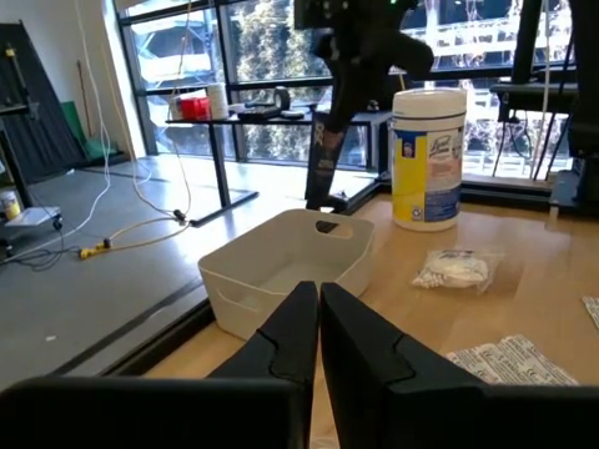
Q: Looking at this photo, what's the depth of the surface at column 427, row 319? A rough figure will do. Spell it out.
A: forty-five centimetres
Q: How far is the surface at column 506, row 319 to the surface at column 187, row 181? A rough figure will do. Spell it out.
A: three hundred eighty-one centimetres
Q: How far would I have to move to get from the surface at column 427, row 319 to the surface at column 497, row 379 in a straight line? A rough figure will do. Spell it out.
A: ten centimetres
Q: I'd like the distance from the camera to the surface at column 499, row 292. A rough figure will do. Spell it out.
A: forty-nine centimetres
Q: the depth at the surface at column 187, row 181? A rough figure will do. Spell it out.
A: three hundred ninety-seven centimetres
